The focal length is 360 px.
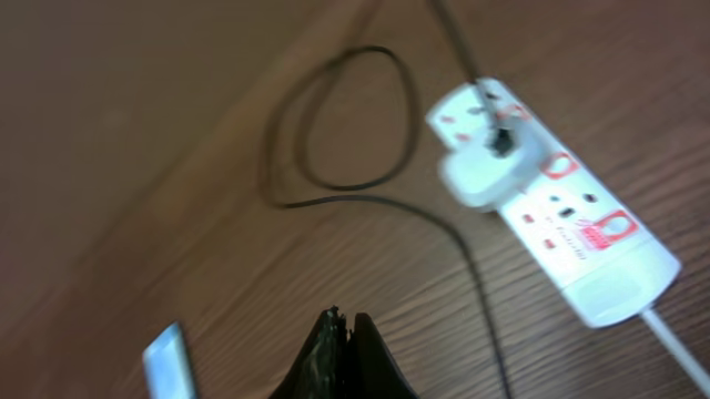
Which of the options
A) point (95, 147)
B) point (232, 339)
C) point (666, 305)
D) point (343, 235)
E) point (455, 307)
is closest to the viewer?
point (666, 305)

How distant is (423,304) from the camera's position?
31.6 centimetres

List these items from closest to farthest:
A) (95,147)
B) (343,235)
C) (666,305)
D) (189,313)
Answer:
(666,305)
(343,235)
(189,313)
(95,147)

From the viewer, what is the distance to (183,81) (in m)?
0.483

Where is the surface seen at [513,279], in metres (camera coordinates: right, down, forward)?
(0.127, 0.064, 0.281)

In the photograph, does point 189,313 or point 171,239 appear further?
point 171,239

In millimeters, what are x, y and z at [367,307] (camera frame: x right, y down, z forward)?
(16, 105, 343)

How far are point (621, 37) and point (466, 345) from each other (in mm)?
273

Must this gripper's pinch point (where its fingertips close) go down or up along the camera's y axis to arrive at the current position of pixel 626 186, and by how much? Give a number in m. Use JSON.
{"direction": "up", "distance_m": 0.043}

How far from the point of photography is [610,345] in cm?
24.0

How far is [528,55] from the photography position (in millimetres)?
317

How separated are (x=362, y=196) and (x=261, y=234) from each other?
0.146 metres

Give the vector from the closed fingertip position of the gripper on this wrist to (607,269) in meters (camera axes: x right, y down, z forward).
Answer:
(0.164, 0.011, 0.134)

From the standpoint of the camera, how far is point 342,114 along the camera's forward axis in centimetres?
41.7

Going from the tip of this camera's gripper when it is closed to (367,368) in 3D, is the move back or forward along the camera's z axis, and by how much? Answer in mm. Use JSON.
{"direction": "back", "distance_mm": 31}

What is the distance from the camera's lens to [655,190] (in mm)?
247

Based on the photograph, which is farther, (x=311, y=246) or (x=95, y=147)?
(x=95, y=147)

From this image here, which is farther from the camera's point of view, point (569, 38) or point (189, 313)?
point (189, 313)

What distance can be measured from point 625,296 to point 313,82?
15.03 inches

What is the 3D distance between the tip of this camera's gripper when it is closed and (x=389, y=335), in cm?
24.9

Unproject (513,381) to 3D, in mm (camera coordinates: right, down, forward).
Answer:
(121, 137, 266)

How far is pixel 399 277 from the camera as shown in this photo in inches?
13.10

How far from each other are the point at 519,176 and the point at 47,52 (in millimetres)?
503

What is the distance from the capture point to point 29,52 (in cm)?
39.3

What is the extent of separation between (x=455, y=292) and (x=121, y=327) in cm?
53.2

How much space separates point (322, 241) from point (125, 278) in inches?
15.73

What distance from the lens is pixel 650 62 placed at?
266mm
